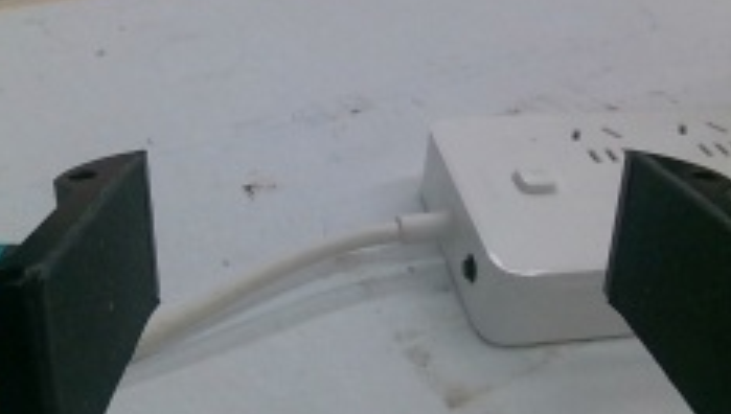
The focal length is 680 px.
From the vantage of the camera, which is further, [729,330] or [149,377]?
[149,377]

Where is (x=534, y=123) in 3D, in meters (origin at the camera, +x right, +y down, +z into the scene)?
(0.063, -0.031, 0.260)

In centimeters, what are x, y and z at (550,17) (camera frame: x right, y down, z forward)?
(11.3, -11.7, 42.2)

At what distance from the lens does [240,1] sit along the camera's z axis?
429mm

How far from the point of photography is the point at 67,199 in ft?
0.28

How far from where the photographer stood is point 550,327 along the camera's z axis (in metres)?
0.21

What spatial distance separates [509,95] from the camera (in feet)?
1.11

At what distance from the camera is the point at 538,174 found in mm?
229

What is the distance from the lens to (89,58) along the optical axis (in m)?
0.36

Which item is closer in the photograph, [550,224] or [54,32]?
[550,224]

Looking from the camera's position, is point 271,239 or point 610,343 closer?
point 610,343

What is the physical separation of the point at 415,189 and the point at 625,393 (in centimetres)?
11.0

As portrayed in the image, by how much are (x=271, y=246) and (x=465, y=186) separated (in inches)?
2.82

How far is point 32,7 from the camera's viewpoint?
413 millimetres

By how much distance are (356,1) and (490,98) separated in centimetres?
14.3

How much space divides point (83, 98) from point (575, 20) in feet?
0.95

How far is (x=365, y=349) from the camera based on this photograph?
0.21 meters

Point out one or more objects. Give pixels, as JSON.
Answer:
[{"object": "power strip", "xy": [600, 221]}, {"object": "cable", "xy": [271, 274]}]
